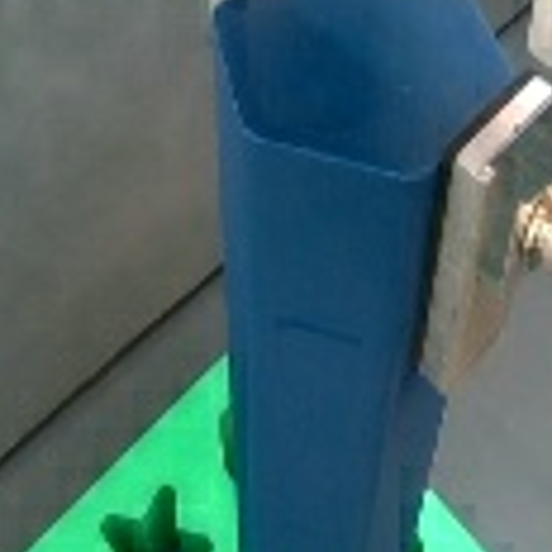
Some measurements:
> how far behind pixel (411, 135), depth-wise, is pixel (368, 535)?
4.6 cm
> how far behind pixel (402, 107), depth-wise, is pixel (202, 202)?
35.8 cm
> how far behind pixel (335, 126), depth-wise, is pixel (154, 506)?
25.1 cm
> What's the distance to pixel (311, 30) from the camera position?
13.9 cm
